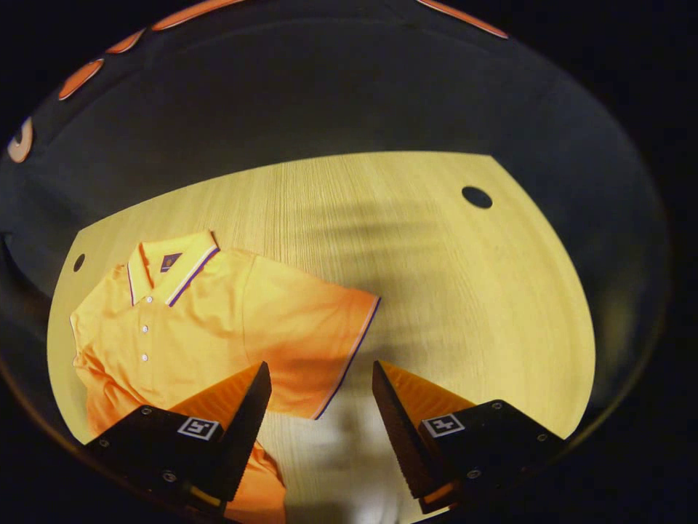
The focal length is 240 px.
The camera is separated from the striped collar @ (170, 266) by 246 millimeters.
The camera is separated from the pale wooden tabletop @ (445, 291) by 241 millimeters.
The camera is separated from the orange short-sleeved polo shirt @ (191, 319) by 211 millimeters.
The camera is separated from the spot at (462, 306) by 231 millimeters.
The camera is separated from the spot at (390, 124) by 310 millimeters.
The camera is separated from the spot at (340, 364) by 201 millimeters.
